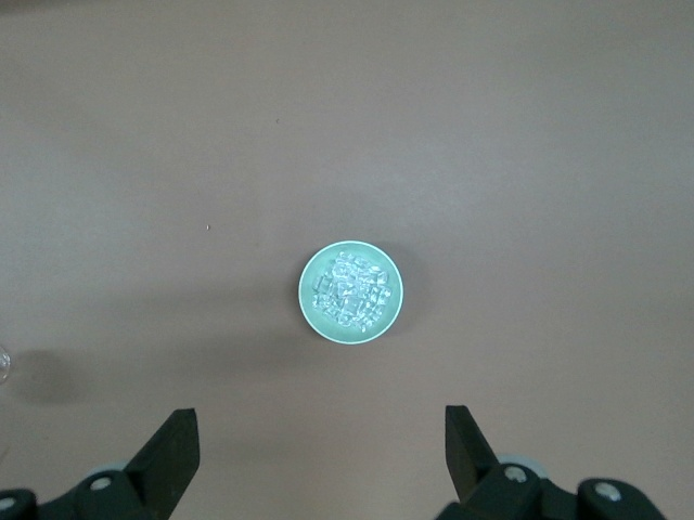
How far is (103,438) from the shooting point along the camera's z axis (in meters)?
0.608

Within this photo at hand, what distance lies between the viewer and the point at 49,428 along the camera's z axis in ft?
1.994

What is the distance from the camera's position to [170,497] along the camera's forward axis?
0.124 meters

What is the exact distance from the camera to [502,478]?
4.04 inches

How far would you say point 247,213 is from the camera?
1.920 ft

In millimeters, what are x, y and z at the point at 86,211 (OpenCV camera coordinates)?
(-370, -70, 585)

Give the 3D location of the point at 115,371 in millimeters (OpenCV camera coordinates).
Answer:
(-338, 158, 601)

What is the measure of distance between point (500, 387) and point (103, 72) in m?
0.710

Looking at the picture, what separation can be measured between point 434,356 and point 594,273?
0.839 ft

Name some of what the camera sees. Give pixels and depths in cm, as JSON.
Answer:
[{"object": "ice", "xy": [349, 288], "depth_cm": 56.9}]

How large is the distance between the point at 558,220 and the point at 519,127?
14.1 centimetres

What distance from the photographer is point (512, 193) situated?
1.909 ft

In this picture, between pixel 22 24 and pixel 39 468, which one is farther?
pixel 39 468

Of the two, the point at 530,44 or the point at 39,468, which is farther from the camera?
the point at 39,468

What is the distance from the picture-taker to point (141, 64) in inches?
22.45

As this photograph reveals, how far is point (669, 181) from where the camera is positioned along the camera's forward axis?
579 mm

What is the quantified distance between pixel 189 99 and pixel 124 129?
100 millimetres

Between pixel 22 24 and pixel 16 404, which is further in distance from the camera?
pixel 16 404
